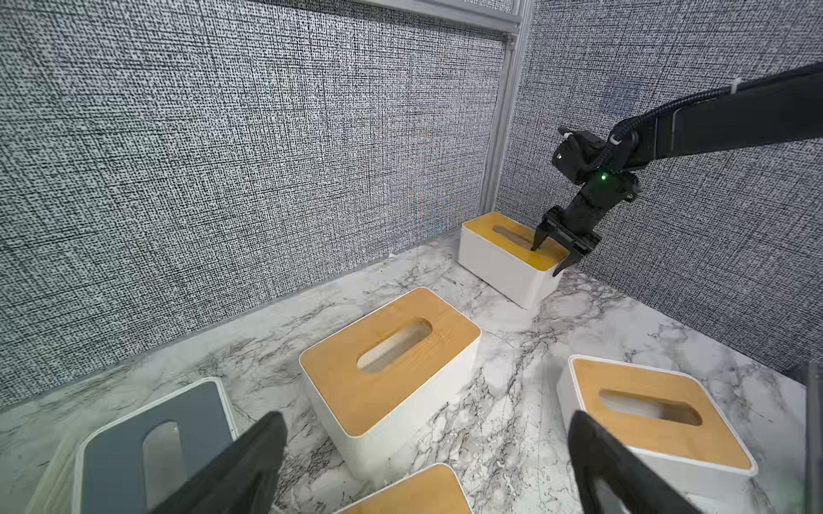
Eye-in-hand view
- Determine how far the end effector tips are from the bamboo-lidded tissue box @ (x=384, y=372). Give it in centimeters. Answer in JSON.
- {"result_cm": 24.4}
